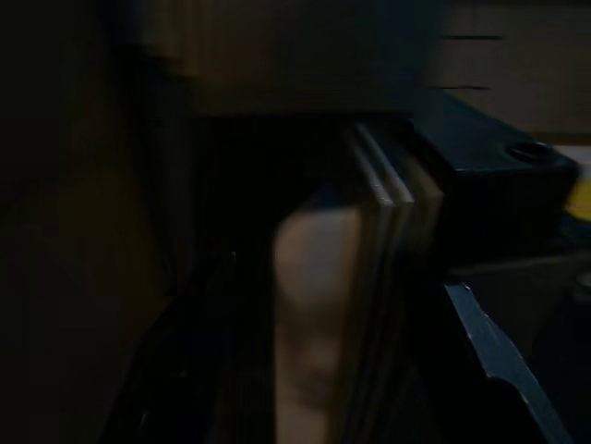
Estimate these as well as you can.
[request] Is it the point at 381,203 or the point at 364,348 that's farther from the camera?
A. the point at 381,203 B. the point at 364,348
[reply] B.
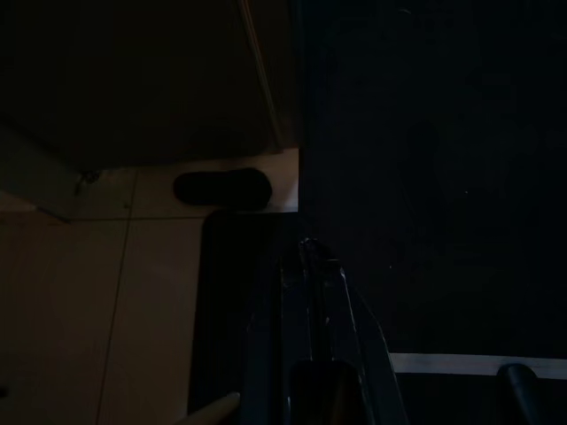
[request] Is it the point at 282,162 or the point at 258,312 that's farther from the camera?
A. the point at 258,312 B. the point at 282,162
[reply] B.
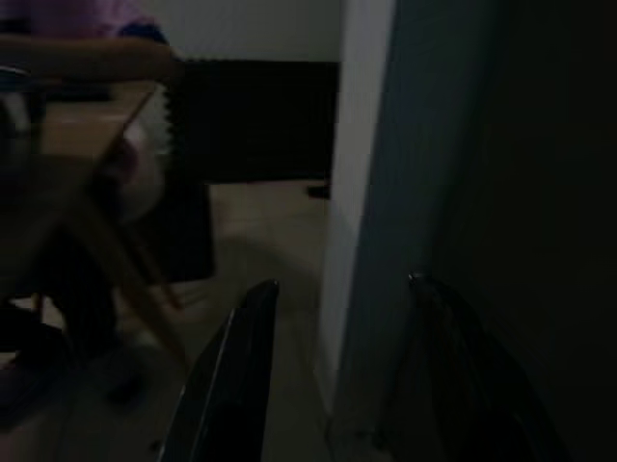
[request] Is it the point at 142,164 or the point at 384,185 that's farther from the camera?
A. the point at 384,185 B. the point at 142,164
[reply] B.
